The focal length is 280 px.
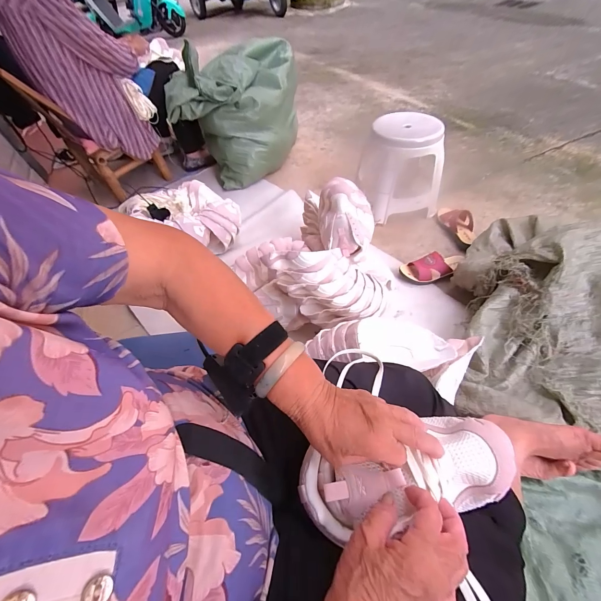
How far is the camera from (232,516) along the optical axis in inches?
9.50

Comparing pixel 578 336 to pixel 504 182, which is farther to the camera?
pixel 504 182

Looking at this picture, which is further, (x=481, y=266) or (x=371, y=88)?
(x=371, y=88)

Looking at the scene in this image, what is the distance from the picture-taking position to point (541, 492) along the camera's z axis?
0.585 m

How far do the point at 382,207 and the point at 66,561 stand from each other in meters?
1.140

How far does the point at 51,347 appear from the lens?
0.155 meters

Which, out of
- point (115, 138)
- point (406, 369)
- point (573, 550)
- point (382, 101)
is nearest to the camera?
point (406, 369)

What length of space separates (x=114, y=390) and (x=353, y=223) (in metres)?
0.682

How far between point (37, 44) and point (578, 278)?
5.766 ft

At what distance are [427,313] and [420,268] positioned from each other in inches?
5.76

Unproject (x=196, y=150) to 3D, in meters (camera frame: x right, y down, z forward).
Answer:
(-0.553, -0.795, 1.509)

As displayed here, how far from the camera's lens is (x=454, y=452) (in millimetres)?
292

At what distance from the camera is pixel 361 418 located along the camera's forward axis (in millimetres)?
260

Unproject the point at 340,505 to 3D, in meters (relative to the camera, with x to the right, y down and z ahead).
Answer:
(0.040, 0.208, 0.290)

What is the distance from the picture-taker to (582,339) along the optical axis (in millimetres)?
667

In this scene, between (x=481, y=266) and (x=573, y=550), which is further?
(x=481, y=266)

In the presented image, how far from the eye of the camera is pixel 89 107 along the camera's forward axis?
108.8 cm

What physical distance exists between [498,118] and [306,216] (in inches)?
63.54

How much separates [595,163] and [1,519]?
2.025 meters

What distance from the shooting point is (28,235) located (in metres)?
0.164

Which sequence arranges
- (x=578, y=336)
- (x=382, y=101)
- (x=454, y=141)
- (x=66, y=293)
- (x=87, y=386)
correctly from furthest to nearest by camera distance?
(x=382, y=101)
(x=454, y=141)
(x=578, y=336)
(x=66, y=293)
(x=87, y=386)

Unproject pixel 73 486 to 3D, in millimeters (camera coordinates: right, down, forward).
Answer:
(-117, 95, 146)

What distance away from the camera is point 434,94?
1922mm
